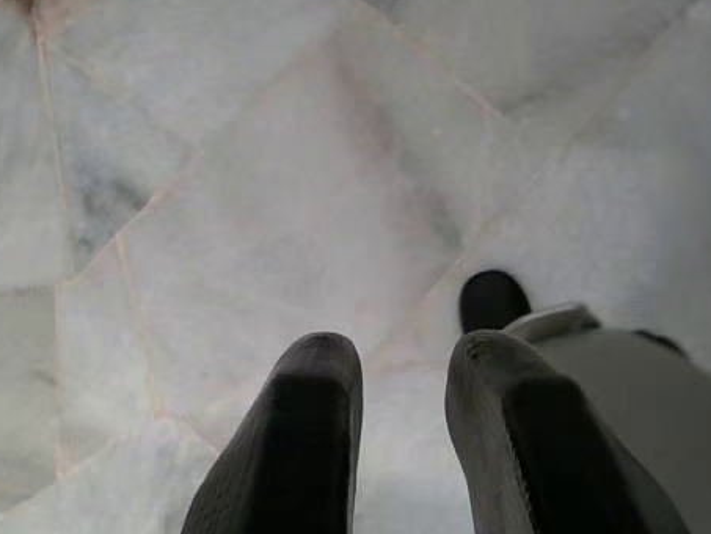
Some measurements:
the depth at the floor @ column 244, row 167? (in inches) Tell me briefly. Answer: About 28 in.
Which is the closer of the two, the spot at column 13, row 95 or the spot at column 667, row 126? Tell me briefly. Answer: That's the spot at column 667, row 126.
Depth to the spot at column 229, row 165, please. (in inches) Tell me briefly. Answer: Maybe 28 in.
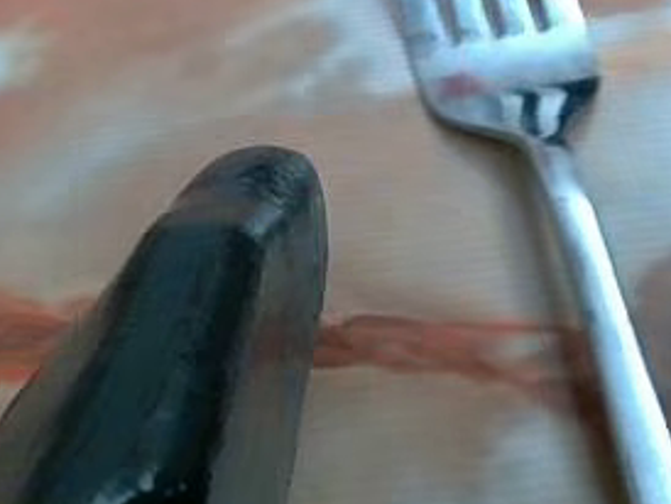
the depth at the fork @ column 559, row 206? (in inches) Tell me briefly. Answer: About 4 in.
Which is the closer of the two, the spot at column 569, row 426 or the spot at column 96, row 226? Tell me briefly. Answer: That's the spot at column 569, row 426.
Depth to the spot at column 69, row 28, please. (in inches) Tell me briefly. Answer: Maybe 6 in.
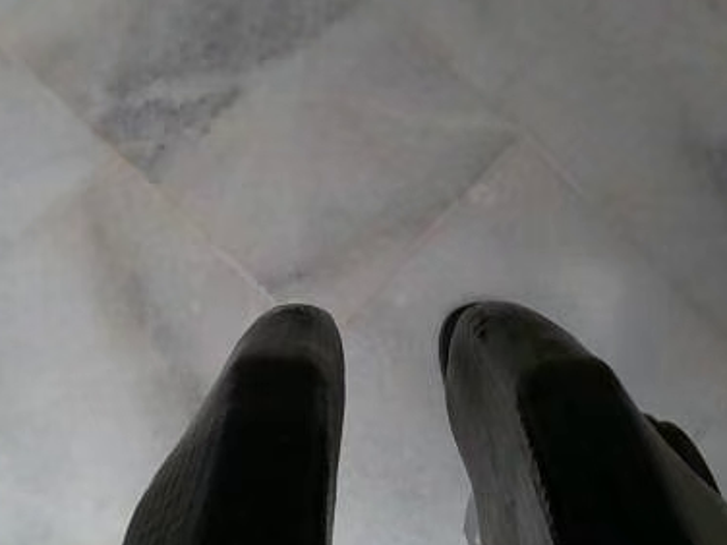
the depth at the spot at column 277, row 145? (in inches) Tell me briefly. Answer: About 27 in.
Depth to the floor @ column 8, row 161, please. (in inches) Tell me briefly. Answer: Maybe 28 in.
